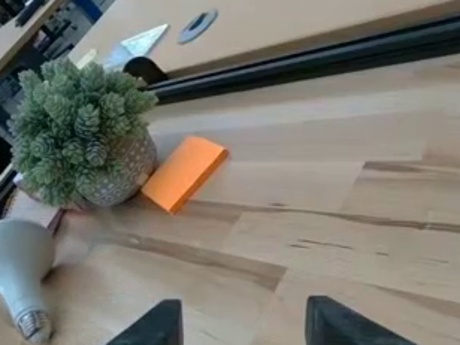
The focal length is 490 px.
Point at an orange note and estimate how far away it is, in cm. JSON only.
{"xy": [193, 163], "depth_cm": 45.3}
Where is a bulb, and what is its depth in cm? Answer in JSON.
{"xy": [6, 254], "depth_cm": 46.6}
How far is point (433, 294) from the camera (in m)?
0.235
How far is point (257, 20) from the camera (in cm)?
59.2
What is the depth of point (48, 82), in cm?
43.2
